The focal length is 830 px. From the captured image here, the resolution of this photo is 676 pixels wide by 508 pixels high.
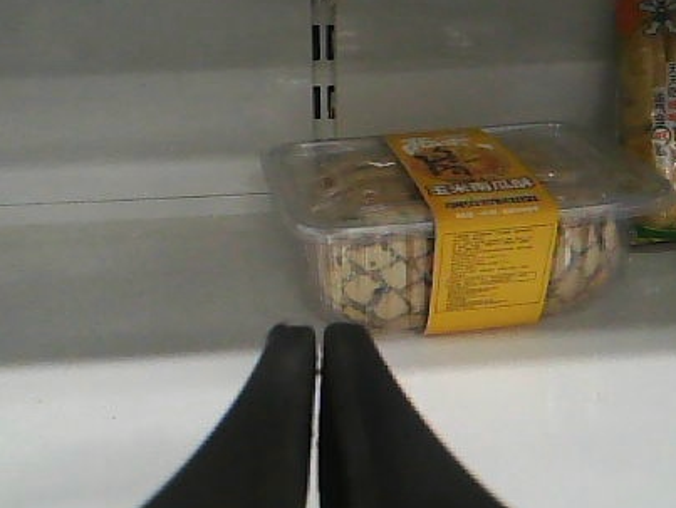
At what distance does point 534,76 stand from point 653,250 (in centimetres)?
16.5

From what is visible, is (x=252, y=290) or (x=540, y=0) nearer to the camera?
(x=252, y=290)

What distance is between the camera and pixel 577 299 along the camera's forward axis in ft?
1.775

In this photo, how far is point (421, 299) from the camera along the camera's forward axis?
51.1 centimetres

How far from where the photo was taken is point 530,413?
0.467 meters

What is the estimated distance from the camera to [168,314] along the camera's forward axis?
1.851 ft

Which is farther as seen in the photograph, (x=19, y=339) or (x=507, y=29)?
(x=507, y=29)

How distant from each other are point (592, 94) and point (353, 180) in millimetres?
258

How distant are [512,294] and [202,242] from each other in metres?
0.258

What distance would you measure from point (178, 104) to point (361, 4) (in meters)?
0.167

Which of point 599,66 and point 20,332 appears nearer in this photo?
point 20,332

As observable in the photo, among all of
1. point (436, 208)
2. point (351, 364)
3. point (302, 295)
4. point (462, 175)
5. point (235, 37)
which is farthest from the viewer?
point (235, 37)

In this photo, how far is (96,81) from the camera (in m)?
0.645

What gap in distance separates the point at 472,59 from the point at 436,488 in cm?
61.3

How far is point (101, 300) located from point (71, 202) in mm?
144

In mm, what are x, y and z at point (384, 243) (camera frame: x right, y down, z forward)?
(28, -6, 486)

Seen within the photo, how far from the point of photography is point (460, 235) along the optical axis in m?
0.480

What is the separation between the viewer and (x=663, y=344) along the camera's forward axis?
20.52 inches

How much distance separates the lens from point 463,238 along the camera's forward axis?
0.482m

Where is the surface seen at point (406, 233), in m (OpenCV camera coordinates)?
(0.040, -0.012, 0.481)

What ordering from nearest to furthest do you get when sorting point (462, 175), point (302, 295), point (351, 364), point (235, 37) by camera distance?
1. point (351, 364)
2. point (462, 175)
3. point (302, 295)
4. point (235, 37)

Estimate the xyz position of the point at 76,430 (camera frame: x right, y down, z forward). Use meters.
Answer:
(-0.143, 0.096, 0.463)

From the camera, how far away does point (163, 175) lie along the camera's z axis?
0.685m
